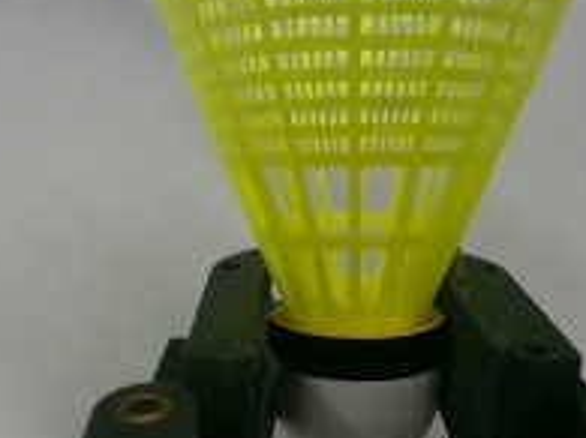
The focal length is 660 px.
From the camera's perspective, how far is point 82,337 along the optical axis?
0.15m

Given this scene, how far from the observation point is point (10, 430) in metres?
0.13

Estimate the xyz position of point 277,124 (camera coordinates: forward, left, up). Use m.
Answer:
(0.064, 0.001, 0.009)

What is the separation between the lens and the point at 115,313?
15.3 centimetres

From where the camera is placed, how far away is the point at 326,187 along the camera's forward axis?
6.6 centimetres

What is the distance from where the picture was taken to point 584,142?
0.20m

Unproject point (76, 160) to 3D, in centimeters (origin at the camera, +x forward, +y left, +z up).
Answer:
(18.1, 5.9, 1.6)

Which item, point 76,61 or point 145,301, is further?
point 76,61

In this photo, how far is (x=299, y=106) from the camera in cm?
6.3

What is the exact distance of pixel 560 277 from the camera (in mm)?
169

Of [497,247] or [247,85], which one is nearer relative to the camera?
[247,85]

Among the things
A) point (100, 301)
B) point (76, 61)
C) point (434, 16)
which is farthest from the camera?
point (76, 61)

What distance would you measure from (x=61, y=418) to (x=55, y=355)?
15 mm

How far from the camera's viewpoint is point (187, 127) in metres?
0.19

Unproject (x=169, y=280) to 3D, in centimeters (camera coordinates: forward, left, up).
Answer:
(16.0, 3.0, -1.5)

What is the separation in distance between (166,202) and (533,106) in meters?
0.12

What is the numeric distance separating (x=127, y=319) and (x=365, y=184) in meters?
0.10

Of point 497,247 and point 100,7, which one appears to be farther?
point 100,7

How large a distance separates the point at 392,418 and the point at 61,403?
8.8cm

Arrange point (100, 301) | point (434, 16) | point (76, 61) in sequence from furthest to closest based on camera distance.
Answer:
1. point (76, 61)
2. point (100, 301)
3. point (434, 16)

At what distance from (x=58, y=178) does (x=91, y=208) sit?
14 millimetres

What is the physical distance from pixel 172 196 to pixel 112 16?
79mm

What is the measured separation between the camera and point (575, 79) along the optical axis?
21.7cm
